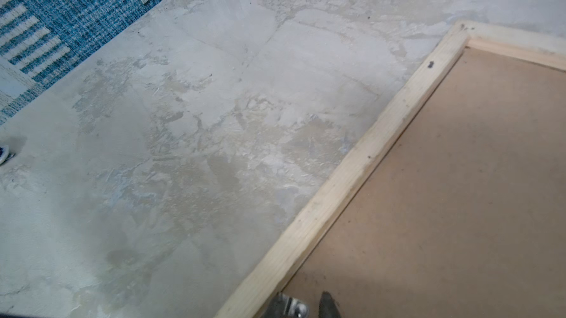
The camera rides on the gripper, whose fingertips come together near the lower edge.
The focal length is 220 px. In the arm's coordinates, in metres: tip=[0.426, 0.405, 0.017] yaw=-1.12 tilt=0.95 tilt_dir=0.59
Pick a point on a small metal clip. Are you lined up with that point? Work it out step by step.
Small metal clip: at (295, 309)
Spot straight below the gripper: (304, 309)
Error right in the image: about -0.004 m
Error up in the image: about 0.000 m
Image right, in the arm's axes = (cos(yaw), sin(yaw)) = (cos(-1.12), sin(-1.12)) = (0.436, -0.900)
Image up, in the arm's axes = (-sin(yaw), cos(yaw)) = (0.900, 0.436)
Move = error right * image right + error up * image up = -0.004 * (0.436, -0.900) + 0.000 * (0.900, 0.436) = (-0.002, 0.004) m
New position = tip + move = (0.426, 0.405) + (-0.002, 0.004) = (0.424, 0.409) m
Distance to move = sqrt((-0.002)^2 + 0.004^2) = 0.004 m
Lined up (within 0.02 m)? 0.004 < 0.02, so yes
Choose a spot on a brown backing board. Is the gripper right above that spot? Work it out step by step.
Brown backing board: at (460, 260)
Spot straight below the gripper: (304, 309)
Error right in the image: about 0.077 m
Error up in the image: about 0.019 m
Image right, in the arm's axes = (cos(yaw), sin(yaw)) = (cos(-1.12), sin(-1.12)) = (0.436, -0.900)
Image up, in the arm's axes = (-sin(yaw), cos(yaw)) = (0.900, 0.436)
Move = error right * image right + error up * image up = 0.077 * (0.436, -0.900) + 0.019 * (0.900, 0.436) = (0.051, -0.061) m
New position = tip + move = (0.426, 0.405) + (0.051, -0.061) = (0.477, 0.344) m
Distance to move = sqrt(0.051^2 + (-0.061)^2) = 0.080 m
Lined up (within 0.02 m)? 0.080 >= 0.02, so no
